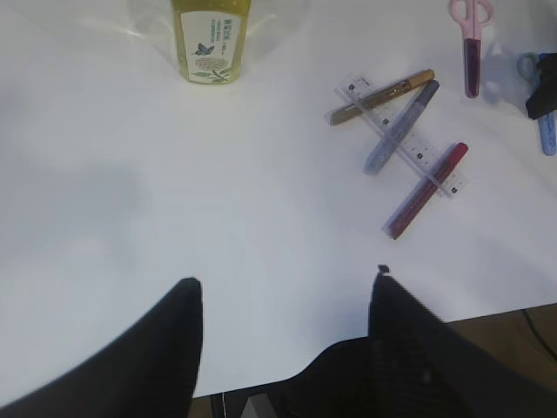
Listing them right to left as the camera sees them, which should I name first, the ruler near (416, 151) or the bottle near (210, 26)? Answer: the ruler
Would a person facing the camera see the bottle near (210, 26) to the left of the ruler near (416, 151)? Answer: no
